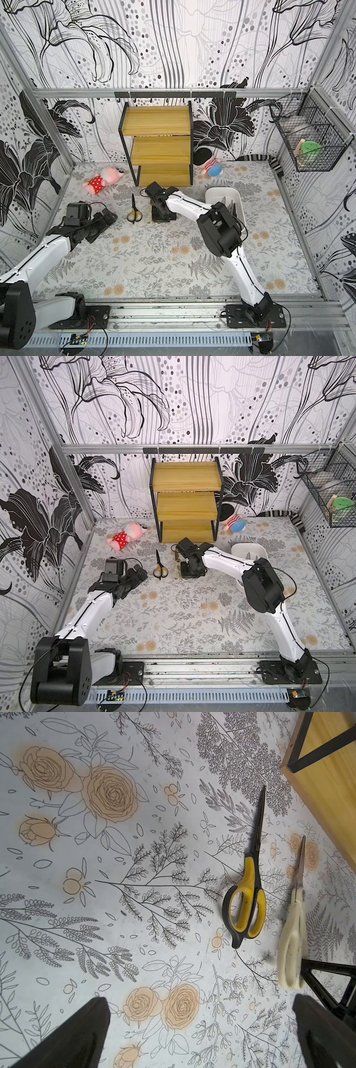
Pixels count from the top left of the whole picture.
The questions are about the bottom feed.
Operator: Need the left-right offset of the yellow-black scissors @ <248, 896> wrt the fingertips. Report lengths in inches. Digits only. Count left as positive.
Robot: -2.2
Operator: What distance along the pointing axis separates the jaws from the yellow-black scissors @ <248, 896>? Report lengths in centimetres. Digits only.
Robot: 12.8
